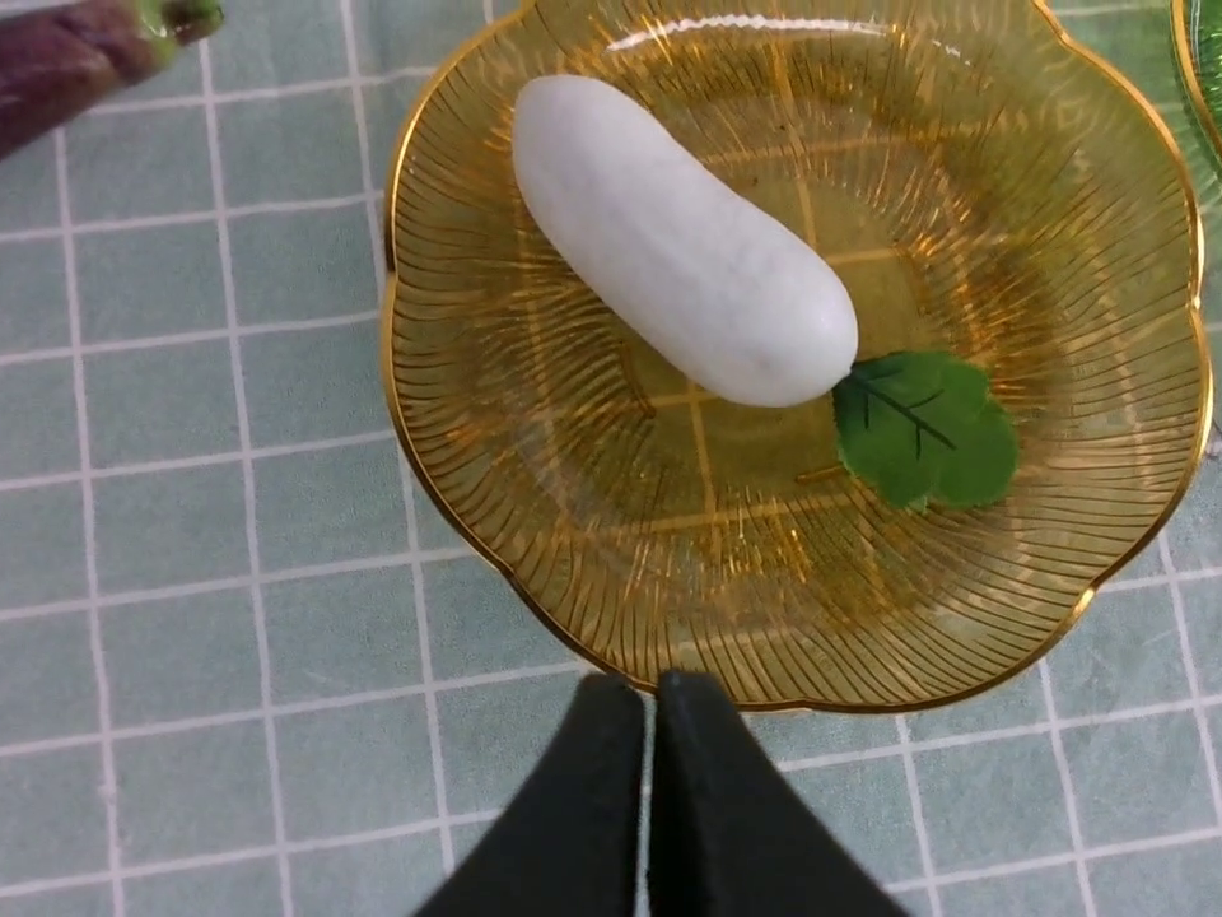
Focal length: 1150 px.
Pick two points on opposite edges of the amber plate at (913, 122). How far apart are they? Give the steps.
True size ≈ 24.4 cm
Edge pixels: (385, 355), (1207, 355)
Apparent size = 1207 − 385 = 822 px
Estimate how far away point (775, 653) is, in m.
0.34
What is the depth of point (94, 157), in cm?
37.3
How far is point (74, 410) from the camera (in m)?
0.36
